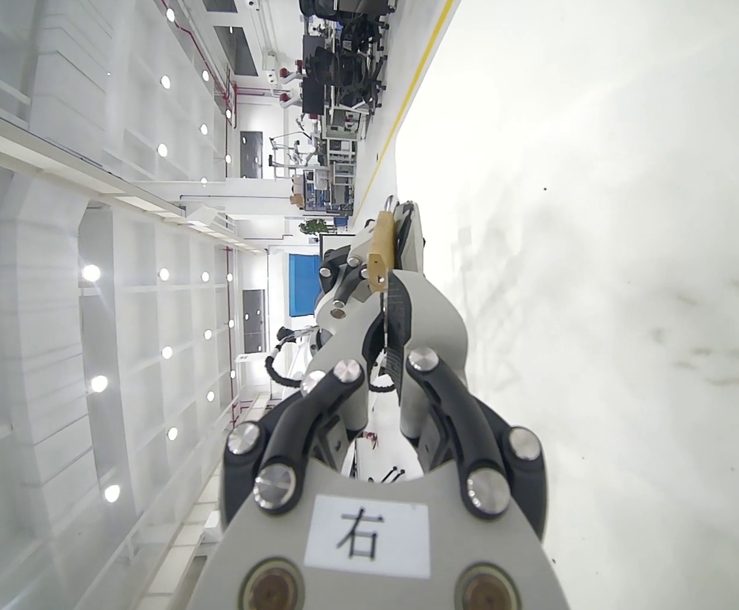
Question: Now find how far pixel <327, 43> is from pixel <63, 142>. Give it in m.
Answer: Approx. 3.290 metres

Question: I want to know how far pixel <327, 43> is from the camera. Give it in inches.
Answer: Approx. 140.3 inches

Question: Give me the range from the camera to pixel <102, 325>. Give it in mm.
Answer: Approx. 3237 millimetres

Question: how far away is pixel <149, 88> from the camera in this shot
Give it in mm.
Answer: Approx. 3666 millimetres

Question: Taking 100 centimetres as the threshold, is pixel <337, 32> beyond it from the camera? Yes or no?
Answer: Yes

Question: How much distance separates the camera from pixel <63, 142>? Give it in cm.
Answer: Approx. 249.5 centimetres

